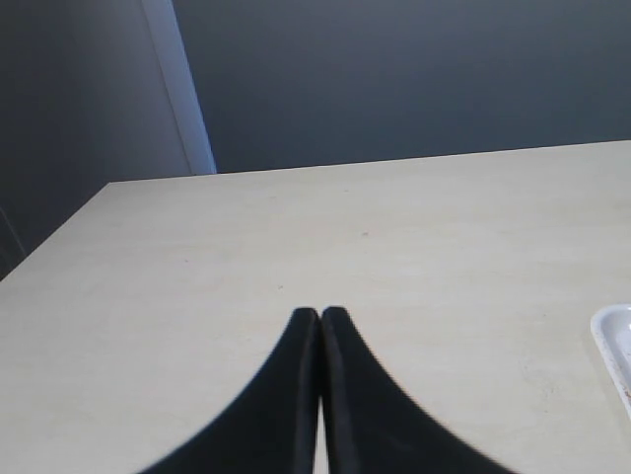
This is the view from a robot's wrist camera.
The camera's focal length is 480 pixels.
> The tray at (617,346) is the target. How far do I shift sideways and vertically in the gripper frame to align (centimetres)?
21.8 cm right, then 14.1 cm down
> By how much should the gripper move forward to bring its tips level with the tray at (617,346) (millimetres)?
198 mm
